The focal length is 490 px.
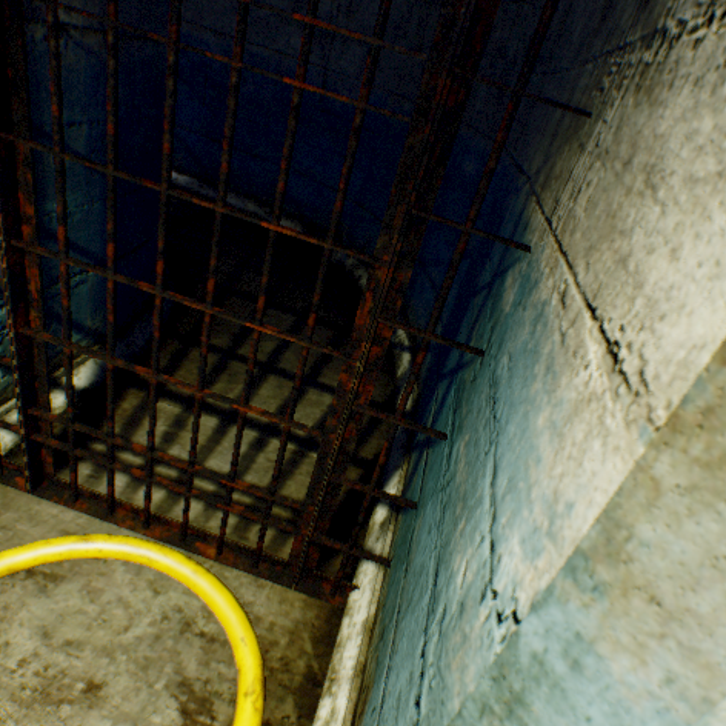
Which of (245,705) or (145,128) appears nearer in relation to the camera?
(245,705)

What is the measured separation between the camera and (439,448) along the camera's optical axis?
1.55m

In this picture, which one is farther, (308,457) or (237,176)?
(237,176)

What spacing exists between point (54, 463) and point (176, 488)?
55 centimetres

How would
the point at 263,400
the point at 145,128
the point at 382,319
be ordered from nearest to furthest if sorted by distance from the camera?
the point at 382,319
the point at 145,128
the point at 263,400

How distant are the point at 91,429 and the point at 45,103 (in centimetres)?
118

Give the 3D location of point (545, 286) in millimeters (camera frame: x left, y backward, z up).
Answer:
(-339, -891, 143)

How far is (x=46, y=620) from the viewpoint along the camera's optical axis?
1.67m

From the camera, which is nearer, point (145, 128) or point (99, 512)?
point (99, 512)

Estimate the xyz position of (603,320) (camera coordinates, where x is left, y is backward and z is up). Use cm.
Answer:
(-28, -56, 5)

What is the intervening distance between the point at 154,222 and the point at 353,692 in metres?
2.52

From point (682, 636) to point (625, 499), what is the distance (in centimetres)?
11

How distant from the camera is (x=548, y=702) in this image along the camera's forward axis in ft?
1.64

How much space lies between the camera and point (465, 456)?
1.10 m

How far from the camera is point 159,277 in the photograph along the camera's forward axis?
4.63 feet

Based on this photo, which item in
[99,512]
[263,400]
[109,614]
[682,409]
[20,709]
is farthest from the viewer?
[263,400]

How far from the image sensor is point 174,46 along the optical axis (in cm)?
111

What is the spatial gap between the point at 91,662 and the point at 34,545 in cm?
46

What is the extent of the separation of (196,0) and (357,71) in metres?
1.83

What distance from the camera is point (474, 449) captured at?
1.03 m

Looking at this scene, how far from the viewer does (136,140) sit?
2.36 metres

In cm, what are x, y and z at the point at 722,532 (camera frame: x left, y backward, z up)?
(-26, -35, -12)

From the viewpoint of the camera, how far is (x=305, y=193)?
501 cm
